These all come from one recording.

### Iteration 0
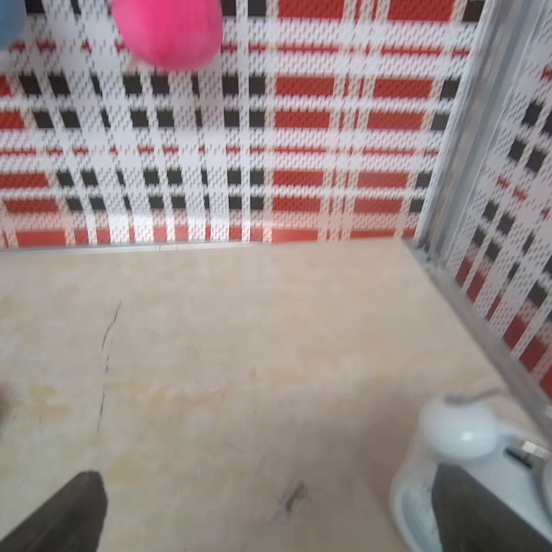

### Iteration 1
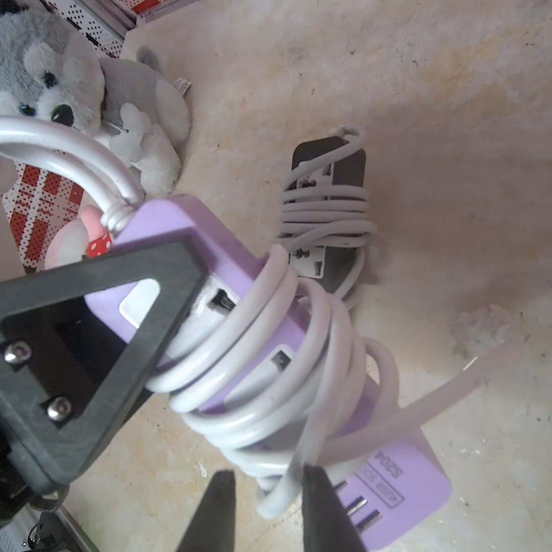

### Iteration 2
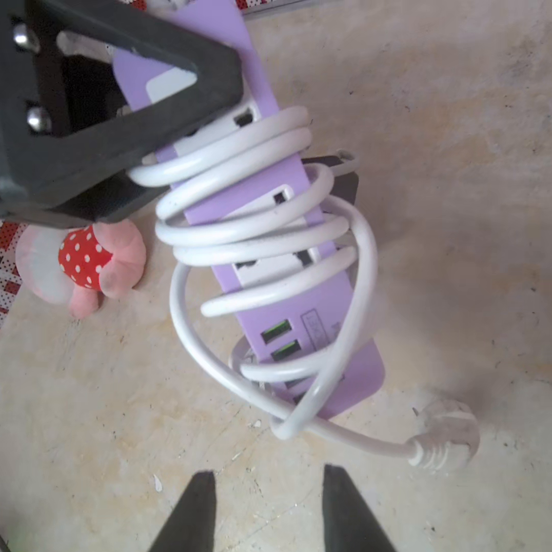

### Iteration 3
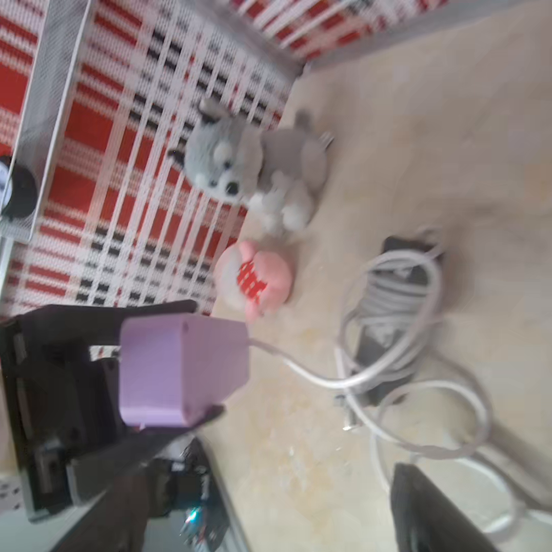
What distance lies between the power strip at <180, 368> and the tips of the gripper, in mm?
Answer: 83
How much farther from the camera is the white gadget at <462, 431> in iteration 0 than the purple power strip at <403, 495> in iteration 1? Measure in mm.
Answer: 32
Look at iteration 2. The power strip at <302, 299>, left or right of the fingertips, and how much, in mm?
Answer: 14 right
